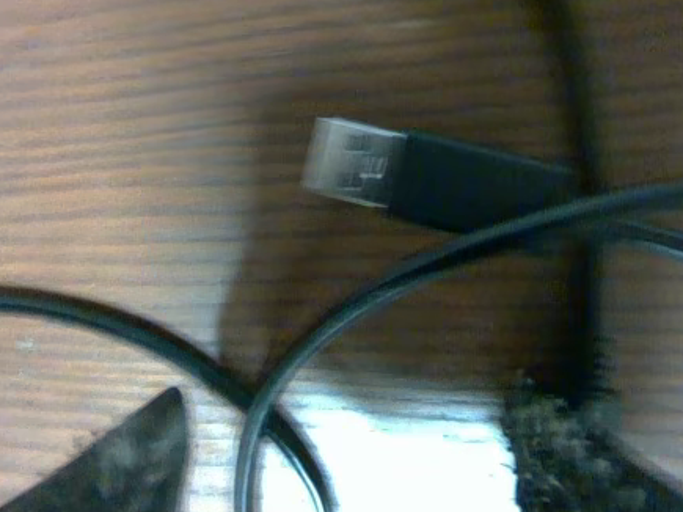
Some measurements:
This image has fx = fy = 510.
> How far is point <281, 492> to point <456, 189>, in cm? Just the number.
7.5
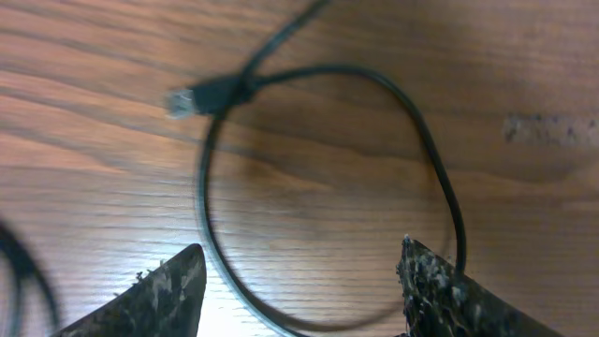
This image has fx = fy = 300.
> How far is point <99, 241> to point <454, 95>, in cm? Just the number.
19.8
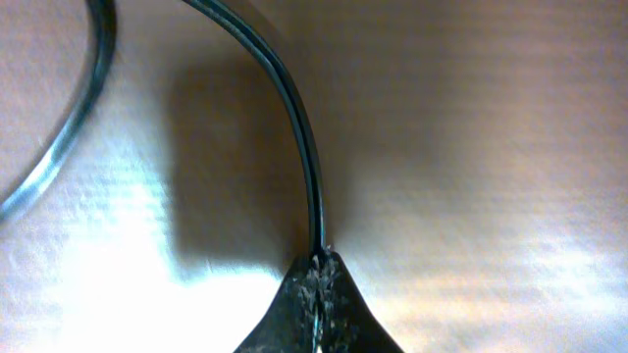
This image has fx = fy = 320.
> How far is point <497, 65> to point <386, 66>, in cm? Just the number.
3.3
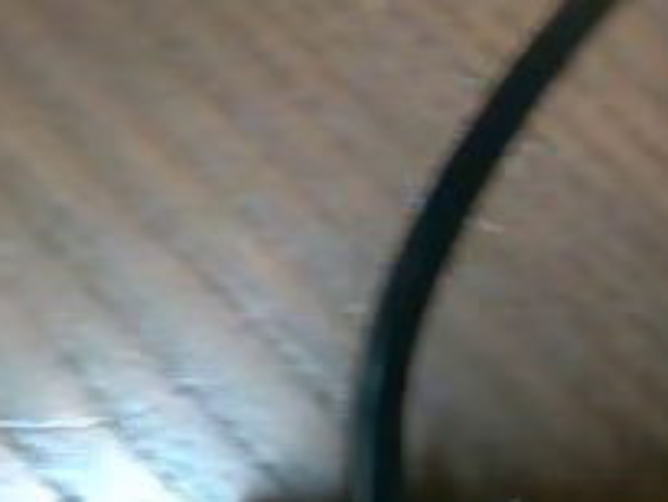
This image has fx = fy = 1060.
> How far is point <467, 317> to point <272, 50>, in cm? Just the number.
3.2
